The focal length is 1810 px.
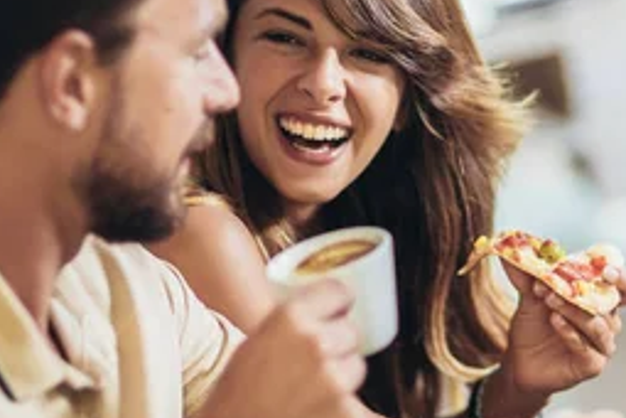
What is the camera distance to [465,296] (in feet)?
7.33

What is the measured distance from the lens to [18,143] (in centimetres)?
135

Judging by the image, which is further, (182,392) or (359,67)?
(359,67)

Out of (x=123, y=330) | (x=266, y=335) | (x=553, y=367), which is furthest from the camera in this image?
(x=553, y=367)

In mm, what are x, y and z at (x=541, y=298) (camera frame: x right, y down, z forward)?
(248, 97, 1957)

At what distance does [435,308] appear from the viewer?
220 cm

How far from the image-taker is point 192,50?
1.39 m

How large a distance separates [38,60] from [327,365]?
308 mm

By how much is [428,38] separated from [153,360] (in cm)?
71

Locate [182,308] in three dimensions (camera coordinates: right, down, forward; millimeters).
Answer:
(-118, 90, 1650)

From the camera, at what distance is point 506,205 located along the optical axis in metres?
4.65

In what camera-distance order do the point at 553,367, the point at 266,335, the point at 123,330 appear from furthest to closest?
the point at 553,367 > the point at 123,330 > the point at 266,335

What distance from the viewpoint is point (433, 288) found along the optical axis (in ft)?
7.21

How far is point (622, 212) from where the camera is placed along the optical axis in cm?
476

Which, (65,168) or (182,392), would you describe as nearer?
(65,168)

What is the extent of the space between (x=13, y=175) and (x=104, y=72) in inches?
4.1

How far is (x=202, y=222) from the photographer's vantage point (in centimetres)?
191

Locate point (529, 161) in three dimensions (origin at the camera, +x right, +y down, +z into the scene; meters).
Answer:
(0.55, -0.12, 4.63)

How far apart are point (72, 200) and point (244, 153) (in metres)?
0.76

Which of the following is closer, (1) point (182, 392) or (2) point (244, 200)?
(1) point (182, 392)

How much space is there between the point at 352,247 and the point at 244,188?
552 mm

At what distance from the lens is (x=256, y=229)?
212 cm

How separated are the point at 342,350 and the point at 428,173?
2.97ft
